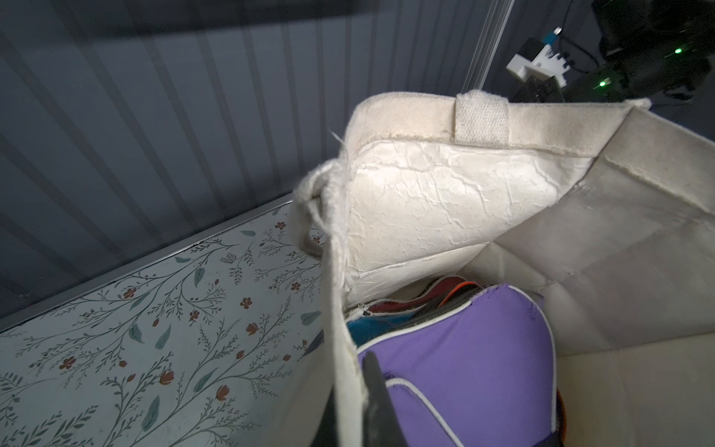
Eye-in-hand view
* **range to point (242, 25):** 32.7 cm
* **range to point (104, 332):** 34.1 cm
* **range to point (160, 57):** 29.9 cm
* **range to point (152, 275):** 39.7 cm
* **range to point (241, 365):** 32.6 cm
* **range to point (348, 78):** 46.7 cm
